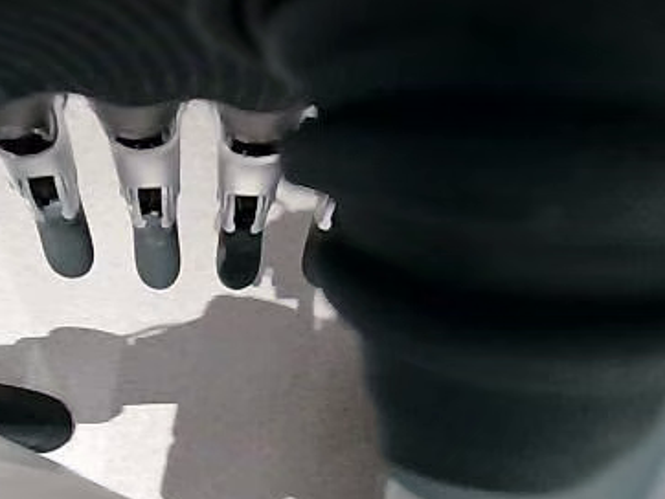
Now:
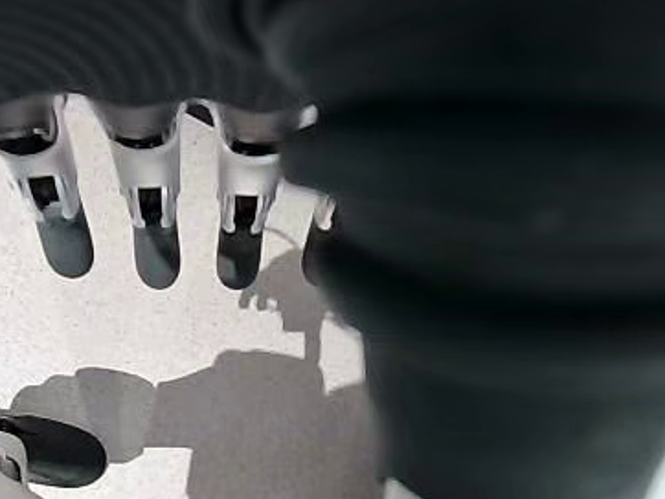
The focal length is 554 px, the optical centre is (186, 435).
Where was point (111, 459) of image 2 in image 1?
[82, 421]
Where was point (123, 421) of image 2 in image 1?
[89, 379]
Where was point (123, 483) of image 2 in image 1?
[97, 443]
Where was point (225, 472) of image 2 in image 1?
[198, 423]
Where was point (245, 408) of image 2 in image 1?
[213, 357]
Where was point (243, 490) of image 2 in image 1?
[218, 440]
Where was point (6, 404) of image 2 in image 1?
out of view
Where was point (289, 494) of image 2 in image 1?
[265, 440]
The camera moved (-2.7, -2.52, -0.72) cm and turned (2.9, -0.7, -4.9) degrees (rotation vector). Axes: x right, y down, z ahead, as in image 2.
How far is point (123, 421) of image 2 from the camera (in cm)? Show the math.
Same point in image 1: (89, 379)
Lens distortion: small
With the camera's turn undone = (89, 379) rotated by (-2.9, 0.7, 4.9) degrees = (100, 400)
Disparity in x = 100 - 123 = -23 px
Pixels from centre = 100 - 186 = -86 px
Depth = (focal length * move right - pixels from centre * move ahead) / disparity = (554 * (-2.7) - (-86) * (-0.72)) / (-23) = (-1495.8 - 61.92) / (-23) = -1557.72 / (-23) = 67.7 cm
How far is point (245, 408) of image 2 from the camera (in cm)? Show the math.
Same point in image 1: (213, 357)
Lens distortion: small
With the camera's turn undone = (213, 357) rotated by (-2.9, 0.7, 4.9) degrees = (225, 388)
Disparity in x = 225 - 245 = -20 px
Pixels from centre = 225 - 186 = 39 px
Depth = (focal length * move right - pixels from centre * move ahead) / disparity = (554 * (-2.7) - 39 * (-0.72)) / (-20) = (-1495.8 - (-28.08)) / (-20) = -1467.72 / (-20) = 73.4 cm
